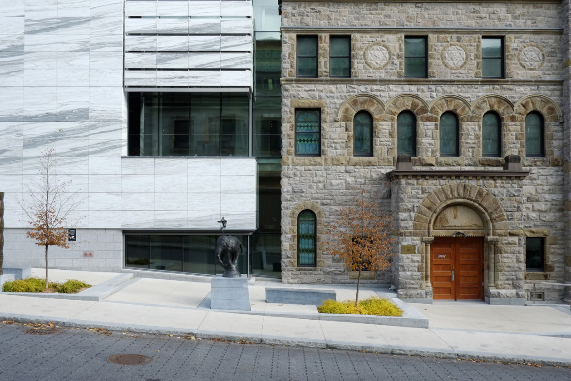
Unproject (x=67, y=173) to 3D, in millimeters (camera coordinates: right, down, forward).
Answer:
(-9519, -752, 20445)

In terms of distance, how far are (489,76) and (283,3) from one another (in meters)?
9.33

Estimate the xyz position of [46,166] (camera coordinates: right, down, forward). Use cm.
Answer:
(-1041, -105, 2041)

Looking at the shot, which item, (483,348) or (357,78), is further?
(357,78)

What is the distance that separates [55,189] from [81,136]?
2558mm

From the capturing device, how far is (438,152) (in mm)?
19983

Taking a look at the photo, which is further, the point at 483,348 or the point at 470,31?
the point at 470,31

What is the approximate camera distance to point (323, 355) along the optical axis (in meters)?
10.8

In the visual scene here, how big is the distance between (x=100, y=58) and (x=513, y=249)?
62.5 ft

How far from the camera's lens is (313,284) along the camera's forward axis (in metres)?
19.8

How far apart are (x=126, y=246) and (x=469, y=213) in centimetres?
1470

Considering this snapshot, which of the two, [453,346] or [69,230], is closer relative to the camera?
[453,346]

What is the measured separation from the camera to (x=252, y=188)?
2057 centimetres

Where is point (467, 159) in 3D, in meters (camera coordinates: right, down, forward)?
(7.72, -1.32, 19.92)

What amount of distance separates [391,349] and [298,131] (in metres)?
11.3

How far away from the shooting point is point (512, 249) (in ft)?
60.6

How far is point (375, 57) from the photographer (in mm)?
20082

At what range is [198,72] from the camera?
68.5 ft

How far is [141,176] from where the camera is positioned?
20.5m

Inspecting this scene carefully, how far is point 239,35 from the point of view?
20.9 metres

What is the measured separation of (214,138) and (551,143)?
48.0 ft
